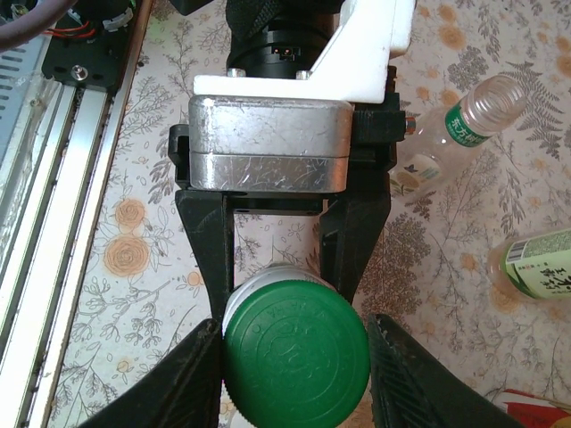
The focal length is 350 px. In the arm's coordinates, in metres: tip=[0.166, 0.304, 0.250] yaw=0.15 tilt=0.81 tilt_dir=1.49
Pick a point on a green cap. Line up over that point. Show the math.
Green cap: pixel (296, 347)
Spot straight below the gripper: (294, 333)
Gap right in the image ≈ -0.001 m
Gap up in the image ≈ -0.003 m
Image right, in the arm's axes = (cos(yaw), sin(yaw)) = (cos(0.15), sin(0.15)) = (0.989, 0.149)
Image up, in the arm's axes = (-sin(yaw), cos(yaw)) = (-0.149, 0.989)
Move = gap right * image right + gap up * image up = -0.001 * (0.989, 0.149) + (-0.003) * (-0.149, 0.989) = (-0.001, -0.003) m
Goal = tip + move = (0.166, 0.304) + (-0.001, -0.003) = (0.165, 0.301) m
Distance to move = sqrt((-0.001)^2 + (-0.003)^2) = 0.003 m
Lined up already (within 0.02 m)? 0.003 < 0.02, so yes
